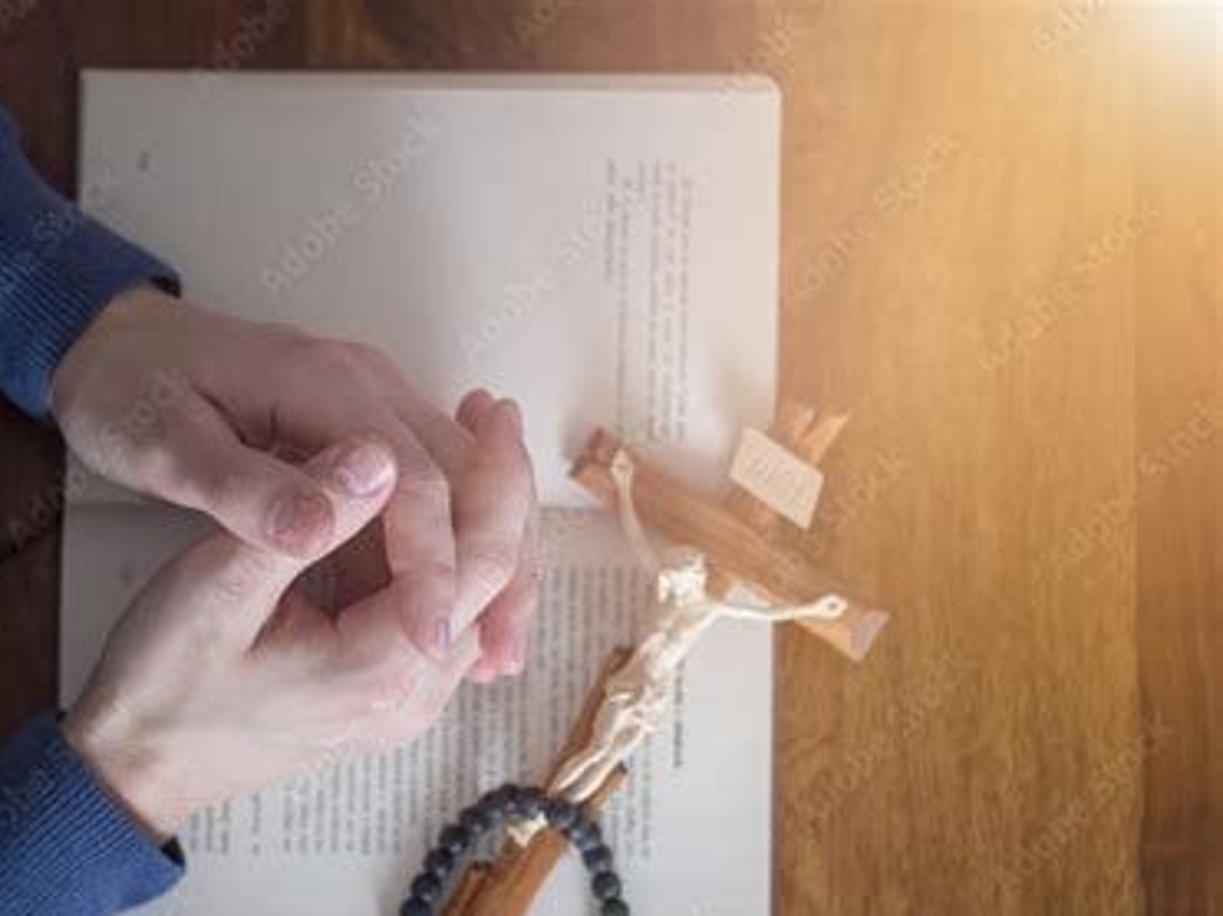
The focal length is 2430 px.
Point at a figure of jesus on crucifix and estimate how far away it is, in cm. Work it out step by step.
Position in the image: (660, 644)
Endpoints: (578, 802), (703, 558)
Size in the image = √((703 - 578)² + (802 - 558)²) = 274 px
Real size ≈ 8.2 cm
Depth = focal length × real size / size in the image = 2430 × 8.2 / 274 = 72.7 cm
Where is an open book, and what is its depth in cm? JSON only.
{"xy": [519, 311], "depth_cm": 75.1}
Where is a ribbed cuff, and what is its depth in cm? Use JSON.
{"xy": [24, 868], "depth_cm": 67.0}
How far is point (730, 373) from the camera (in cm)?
75.0
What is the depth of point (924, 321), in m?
0.752
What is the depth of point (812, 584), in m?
0.733
